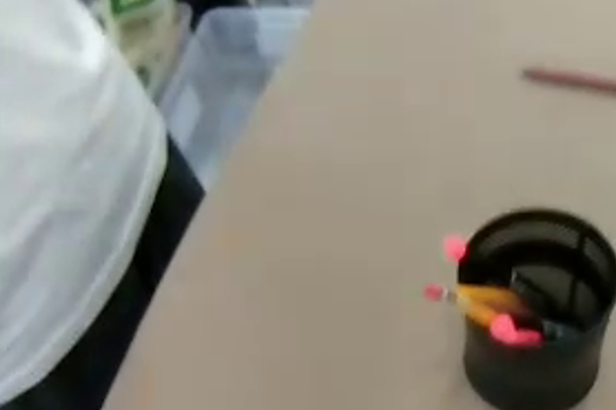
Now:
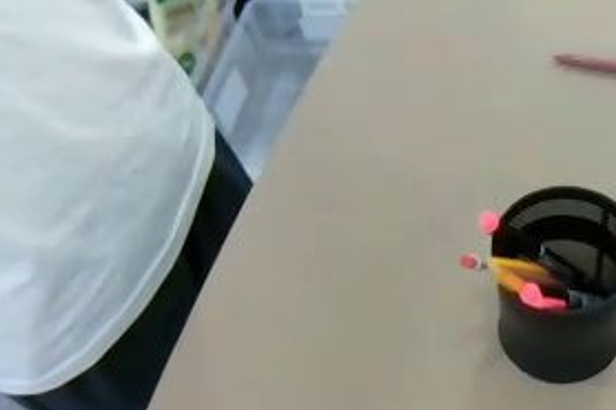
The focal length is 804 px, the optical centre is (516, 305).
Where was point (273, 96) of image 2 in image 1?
[228, 111]
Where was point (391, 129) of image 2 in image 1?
[349, 145]
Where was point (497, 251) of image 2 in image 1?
[464, 278]
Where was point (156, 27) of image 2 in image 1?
[110, 37]
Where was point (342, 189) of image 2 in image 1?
[297, 208]
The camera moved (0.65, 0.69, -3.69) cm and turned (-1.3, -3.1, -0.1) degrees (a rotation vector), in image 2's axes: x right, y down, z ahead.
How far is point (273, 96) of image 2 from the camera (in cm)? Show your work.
Match in image 1: (228, 111)
Lens distortion: too large to triangulate
Depth ~ 184.3 cm
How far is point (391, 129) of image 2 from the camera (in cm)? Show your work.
Match in image 1: (349, 145)
Lens distortion: small
Without the rotation = (349, 145) rotated by (1.3, 3.1, 0.1) degrees = (394, 127)
Parallax in x = 394 - 391 = 3 px, too small to triangulate
Depth ~ 60.7 cm
